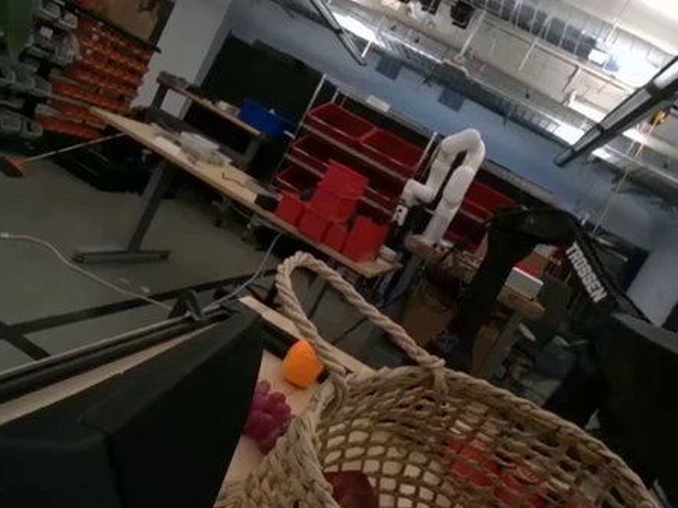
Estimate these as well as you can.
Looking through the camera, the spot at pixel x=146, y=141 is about 2845 mm away.
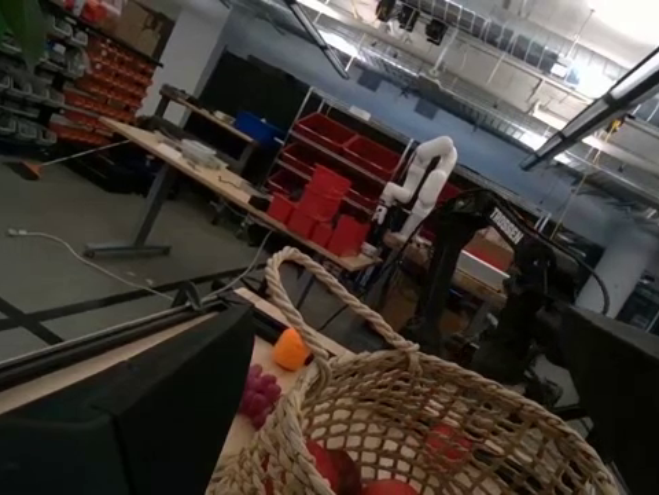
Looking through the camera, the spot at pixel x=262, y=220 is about 2503 mm away.
